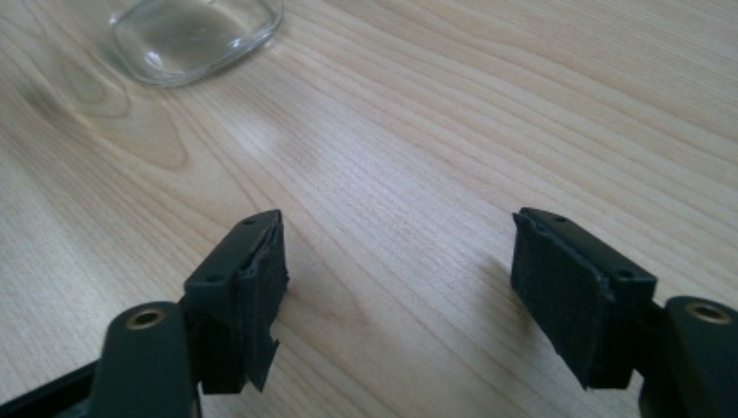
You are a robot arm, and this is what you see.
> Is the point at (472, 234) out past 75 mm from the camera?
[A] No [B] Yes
B
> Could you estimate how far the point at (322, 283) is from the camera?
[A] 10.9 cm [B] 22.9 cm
A
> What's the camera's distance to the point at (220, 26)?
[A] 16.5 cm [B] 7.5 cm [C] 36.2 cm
A
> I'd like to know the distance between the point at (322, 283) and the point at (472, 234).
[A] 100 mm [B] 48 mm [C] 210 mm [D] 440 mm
B
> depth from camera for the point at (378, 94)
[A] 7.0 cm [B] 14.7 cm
B
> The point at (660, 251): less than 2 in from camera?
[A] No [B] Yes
A
